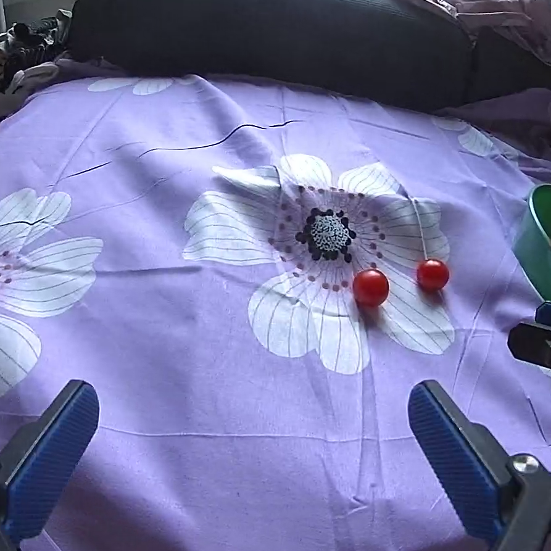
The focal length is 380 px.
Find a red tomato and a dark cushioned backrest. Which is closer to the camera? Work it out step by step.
Red tomato: at (371, 287), depth: about 27.0 cm
Dark cushioned backrest: at (155, 19), depth: about 52.5 cm
Depths: 27.0 < 52.5
Closer to the camera: red tomato
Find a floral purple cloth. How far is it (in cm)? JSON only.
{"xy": [162, 242], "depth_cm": 27.6}
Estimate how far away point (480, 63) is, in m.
0.560
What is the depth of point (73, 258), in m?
0.269
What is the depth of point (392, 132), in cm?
48.8
